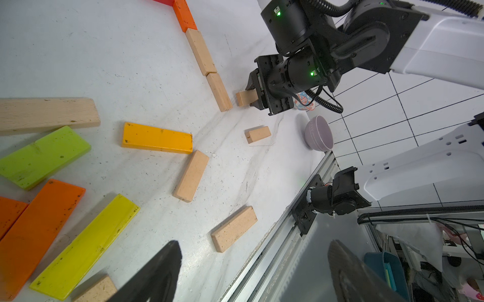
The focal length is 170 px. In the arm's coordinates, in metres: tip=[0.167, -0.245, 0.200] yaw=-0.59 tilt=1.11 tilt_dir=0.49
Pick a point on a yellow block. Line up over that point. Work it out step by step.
Yellow block: pixel (87, 246)
Going straight down, the gripper lands at: (151, 242)
Error right in the picture ≈ -0.062 m
Error up in the picture ≈ -0.002 m
Picture right, in the arm's axes = (cos(yaw), sin(yaw)) = (cos(-0.59), sin(-0.59)) = (0.831, -0.556)
Picture up, in the arm's axes = (-sin(yaw), cos(yaw)) = (0.556, 0.831)
Move = error right · picture right + error up · picture up = -0.062 · (0.831, -0.556) + (-0.002) · (0.556, 0.831) = (-0.053, 0.033) m
Goal = tip + move = (0.167, -0.245) + (-0.053, 0.033) = (0.114, -0.212) m
Distance to move = √((-0.053)² + 0.033²) = 0.062 m
Lined up already (within 0.02 m)? 0.062 ≥ 0.02, so no
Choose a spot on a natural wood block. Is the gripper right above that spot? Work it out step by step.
Natural wood block: pixel (245, 98)
Going straight down, the gripper lands at: (151, 242)
Error right in the picture ≈ 0.125 m
Error up in the picture ≈ 0.272 m
Picture right, in the arm's axes = (cos(yaw), sin(yaw)) = (cos(-0.59), sin(-0.59)) = (0.831, -0.556)
Picture up, in the arm's axes = (-sin(yaw), cos(yaw)) = (0.556, 0.831)
Move = error right · picture right + error up · picture up = 0.125 · (0.831, -0.556) + 0.272 · (0.556, 0.831) = (0.255, 0.157) m
Goal = tip + move = (0.167, -0.245) + (0.255, 0.157) = (0.422, -0.088) m
Distance to move = √(0.255² + 0.157²) = 0.299 m
Lined up (within 0.02 m)? 0.299 ≥ 0.02, so no
